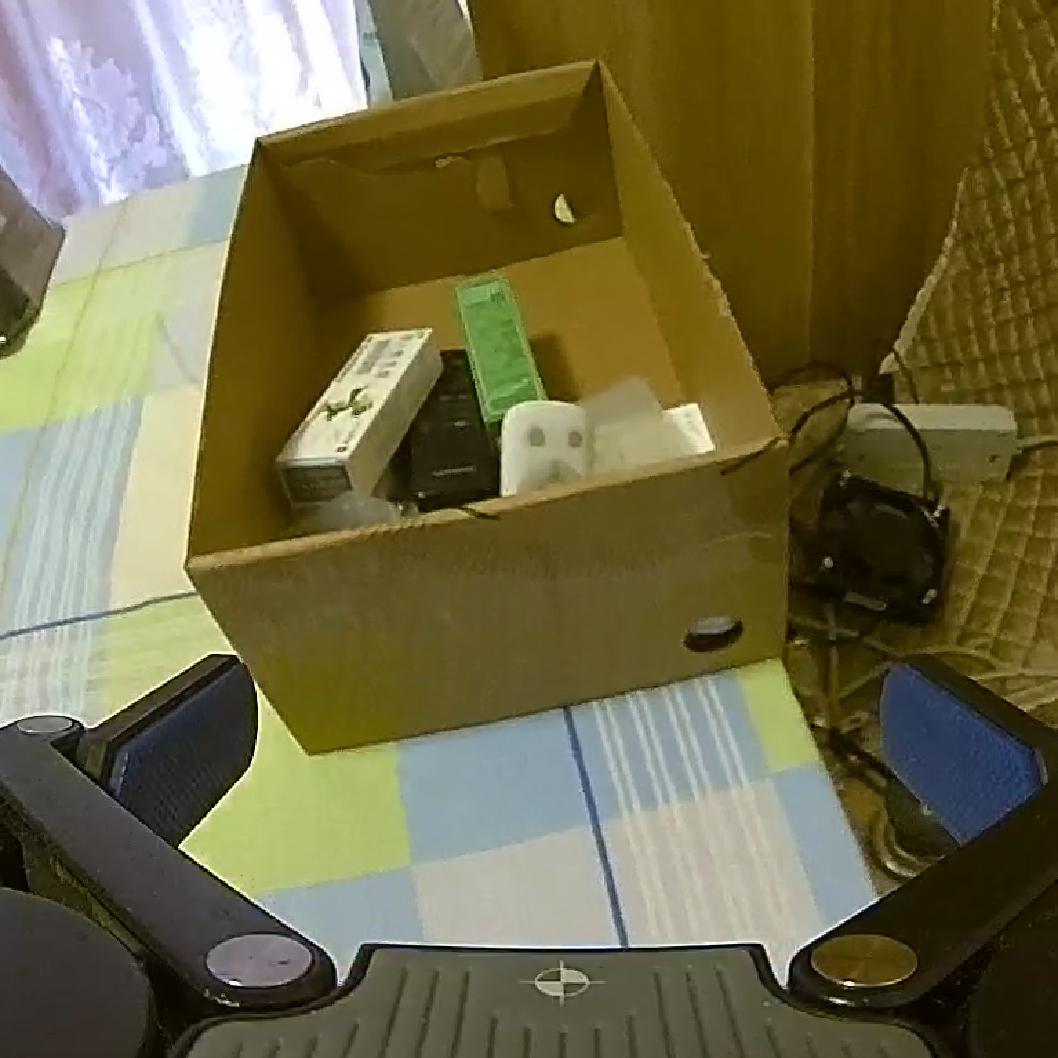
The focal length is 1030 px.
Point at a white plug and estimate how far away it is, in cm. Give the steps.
Pixel: (546, 443)
Endpoints: (501, 448), (592, 448)
Span in pixels = 592 - 501 = 91 px
Physical span ~ 3.9 cm
Depth = focal length * physical span / span in pixels = 1030 * 3.9 / 91 = 44.1 cm
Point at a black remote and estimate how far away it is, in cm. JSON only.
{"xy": [450, 443], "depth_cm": 49.2}
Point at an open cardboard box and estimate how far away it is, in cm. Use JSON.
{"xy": [482, 622], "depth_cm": 37.3}
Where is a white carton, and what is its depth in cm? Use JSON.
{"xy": [357, 415], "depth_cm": 47.5}
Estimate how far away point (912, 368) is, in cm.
100.1
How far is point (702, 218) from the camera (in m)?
0.98
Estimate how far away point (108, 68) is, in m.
1.52
